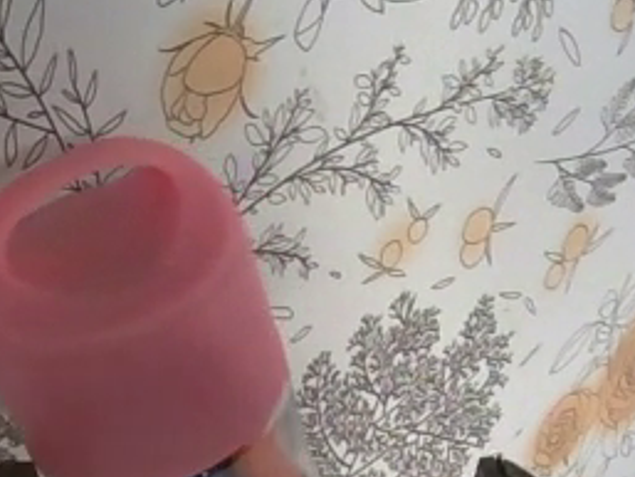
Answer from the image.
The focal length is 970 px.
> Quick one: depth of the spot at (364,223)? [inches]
Depth: 8.2 in.
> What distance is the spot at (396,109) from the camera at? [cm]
Around 20.3 cm.
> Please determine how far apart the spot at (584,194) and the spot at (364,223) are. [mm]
It comes to 85 mm.
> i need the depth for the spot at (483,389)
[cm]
Maybe 26.2 cm.
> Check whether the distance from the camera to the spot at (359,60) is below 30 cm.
yep
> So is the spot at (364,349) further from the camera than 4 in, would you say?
yep
